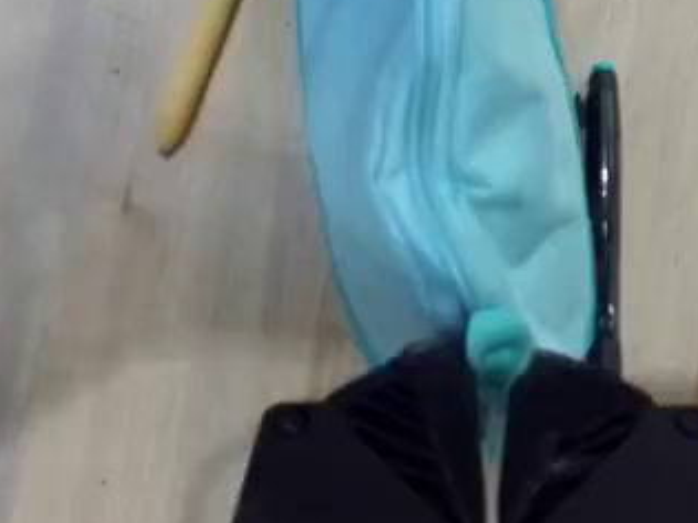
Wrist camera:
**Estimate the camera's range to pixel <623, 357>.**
27.5 centimetres

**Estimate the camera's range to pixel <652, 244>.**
27.5 centimetres

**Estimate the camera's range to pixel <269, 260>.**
29.7 centimetres

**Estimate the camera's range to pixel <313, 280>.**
29.4 centimetres

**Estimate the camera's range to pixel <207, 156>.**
30.2 centimetres

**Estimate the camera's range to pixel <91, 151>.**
30.9 centimetres

